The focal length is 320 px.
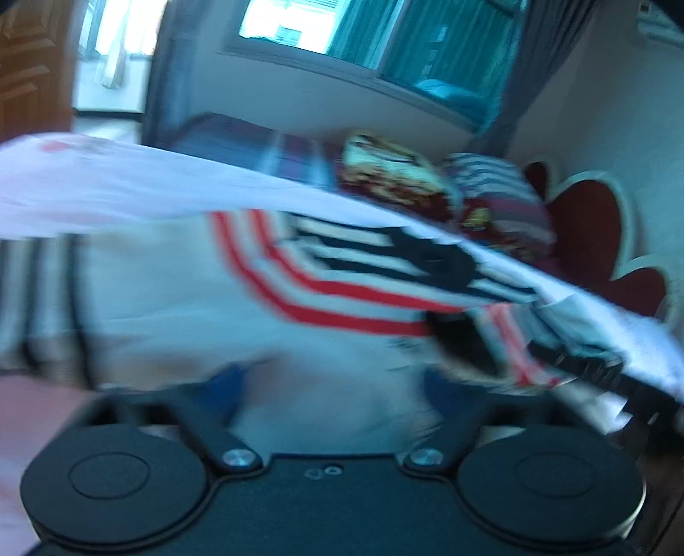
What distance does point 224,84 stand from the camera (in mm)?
1391

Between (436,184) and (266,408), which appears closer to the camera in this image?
(266,408)

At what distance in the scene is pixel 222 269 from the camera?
0.803 ft

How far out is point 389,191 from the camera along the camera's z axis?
1.22 m

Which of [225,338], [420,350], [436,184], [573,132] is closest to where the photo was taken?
[225,338]

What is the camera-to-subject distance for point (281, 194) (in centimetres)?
38.4

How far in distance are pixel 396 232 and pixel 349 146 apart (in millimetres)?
1096

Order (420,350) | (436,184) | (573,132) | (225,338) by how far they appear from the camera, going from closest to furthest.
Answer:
(225,338)
(420,350)
(436,184)
(573,132)

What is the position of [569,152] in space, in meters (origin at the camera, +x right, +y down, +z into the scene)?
(1.493, -0.873, 1.463)

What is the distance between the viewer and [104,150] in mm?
328

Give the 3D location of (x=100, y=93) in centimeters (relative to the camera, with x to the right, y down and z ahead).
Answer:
(-245.7, -206.5, 215.5)

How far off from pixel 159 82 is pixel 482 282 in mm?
1728

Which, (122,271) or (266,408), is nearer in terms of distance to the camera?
(266,408)

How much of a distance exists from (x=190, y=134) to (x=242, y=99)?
46.8 cm

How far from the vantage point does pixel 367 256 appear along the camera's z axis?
1.096ft

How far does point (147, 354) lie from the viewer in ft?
0.54

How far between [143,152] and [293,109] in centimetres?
142.6

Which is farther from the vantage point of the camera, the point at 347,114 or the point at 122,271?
the point at 347,114

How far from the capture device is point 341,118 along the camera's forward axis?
5.236 ft

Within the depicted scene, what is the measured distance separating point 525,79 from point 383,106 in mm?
959

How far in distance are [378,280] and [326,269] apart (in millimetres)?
55

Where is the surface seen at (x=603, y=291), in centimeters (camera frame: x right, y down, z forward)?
(131.1, 0.5, 113.2)

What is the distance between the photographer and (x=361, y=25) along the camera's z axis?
137.1 centimetres
